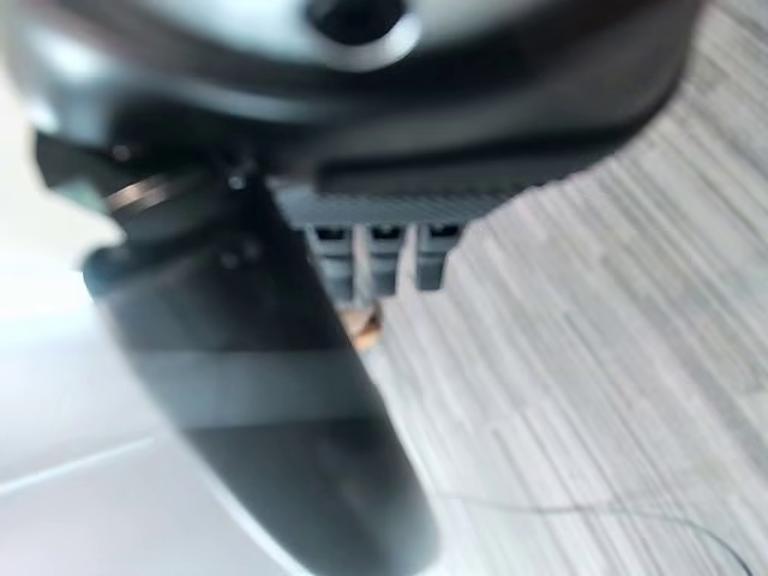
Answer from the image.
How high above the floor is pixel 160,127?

65.2 centimetres.

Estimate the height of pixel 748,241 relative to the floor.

0.0 centimetres.

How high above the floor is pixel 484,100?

60.8 centimetres.

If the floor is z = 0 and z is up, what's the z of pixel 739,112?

0.0 centimetres.

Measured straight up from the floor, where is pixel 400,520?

62.1 centimetres.

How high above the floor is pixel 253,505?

65.2 centimetres.

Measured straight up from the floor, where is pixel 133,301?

66.2 centimetres.

